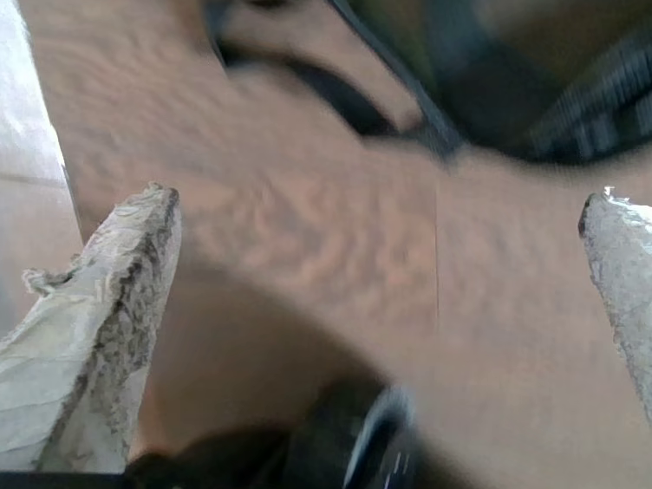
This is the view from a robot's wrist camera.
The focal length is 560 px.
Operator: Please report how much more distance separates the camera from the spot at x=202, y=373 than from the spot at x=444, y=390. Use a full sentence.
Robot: The spot at x=202, y=373 is farther from the camera than the spot at x=444, y=390 by 18.0 centimeters.
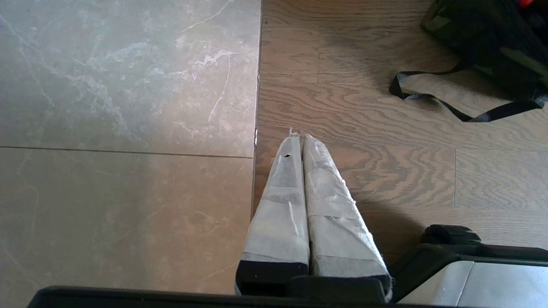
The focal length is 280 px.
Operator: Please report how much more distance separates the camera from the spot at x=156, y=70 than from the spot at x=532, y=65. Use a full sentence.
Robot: The spot at x=156, y=70 is farther from the camera than the spot at x=532, y=65 by 14.7 centimeters.
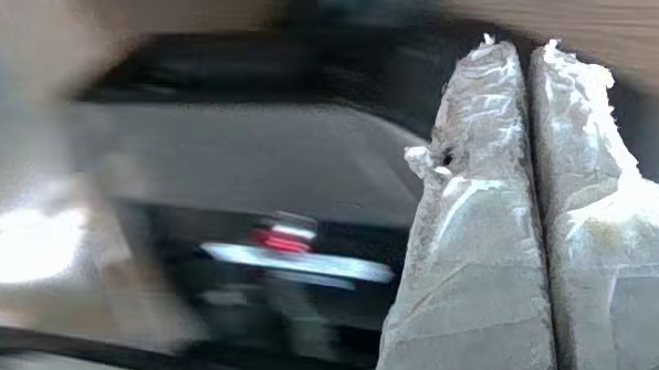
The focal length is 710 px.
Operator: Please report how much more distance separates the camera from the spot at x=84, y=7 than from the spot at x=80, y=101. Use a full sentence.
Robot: The spot at x=84, y=7 is farther from the camera than the spot at x=80, y=101 by 33.5 centimeters.
